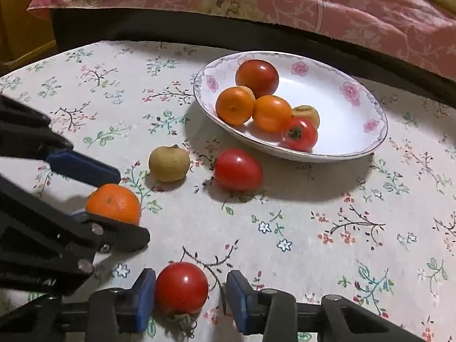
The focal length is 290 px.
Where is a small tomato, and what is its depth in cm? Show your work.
Location: (181, 288)
Edges: (181, 314), (182, 261)
Size in the image = sqrt((182 - 181)^2 + (314 - 261)^2) = 53 px
Physical size: about 2.7 cm
Distance = focal length * physical size / size in the image = 290 * 2.7 / 53 = 14.8 cm
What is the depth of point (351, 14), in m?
0.245
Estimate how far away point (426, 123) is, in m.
0.262
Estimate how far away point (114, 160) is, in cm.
23.6
